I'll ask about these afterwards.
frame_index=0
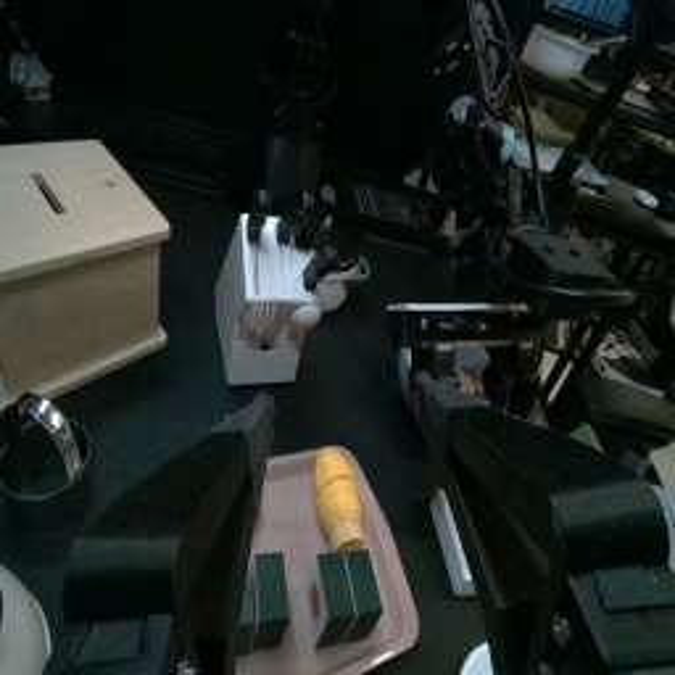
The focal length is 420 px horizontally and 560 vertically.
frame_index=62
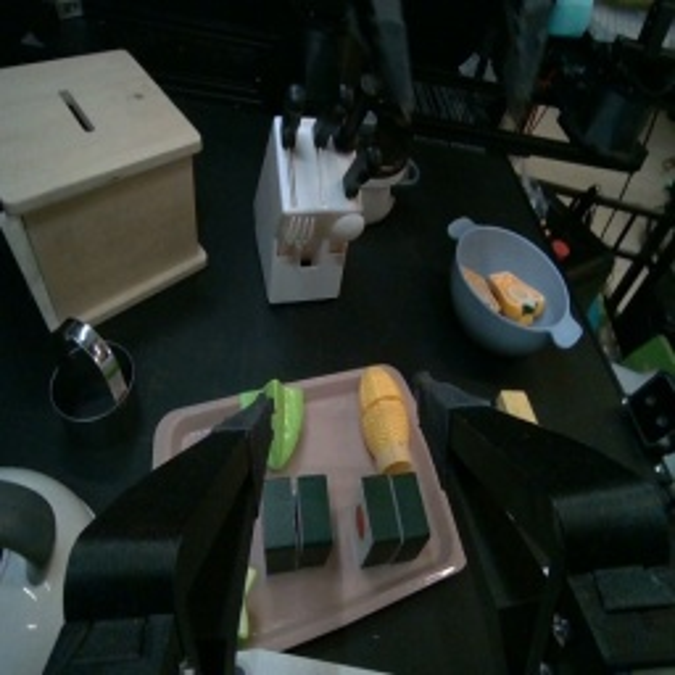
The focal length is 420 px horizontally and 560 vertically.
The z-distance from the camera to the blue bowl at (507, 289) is 433 mm.
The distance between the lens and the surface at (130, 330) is 359 mm.
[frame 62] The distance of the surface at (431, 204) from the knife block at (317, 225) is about 243 mm.
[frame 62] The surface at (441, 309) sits 443 mm from the camera.
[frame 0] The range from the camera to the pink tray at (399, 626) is 312 mm.
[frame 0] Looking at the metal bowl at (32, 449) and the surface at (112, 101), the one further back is the surface at (112, 101).
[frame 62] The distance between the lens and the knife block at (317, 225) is 358 mm.
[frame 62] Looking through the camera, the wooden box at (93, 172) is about 305 mm away.
